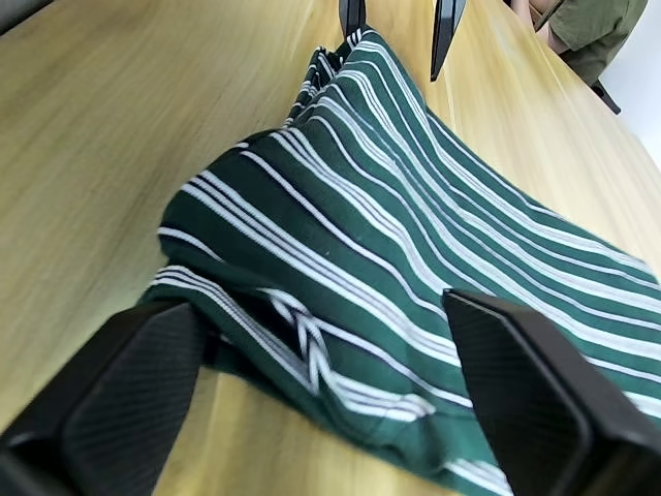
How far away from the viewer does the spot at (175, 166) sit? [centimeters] 12.4 centimeters.
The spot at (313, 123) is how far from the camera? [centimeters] 13.9 centimeters.
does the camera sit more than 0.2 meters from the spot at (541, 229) Yep.
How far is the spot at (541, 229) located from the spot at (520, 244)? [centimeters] 3.9 centimeters.
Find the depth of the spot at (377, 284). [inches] 4.9 inches.
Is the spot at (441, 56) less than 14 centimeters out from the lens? Nope.
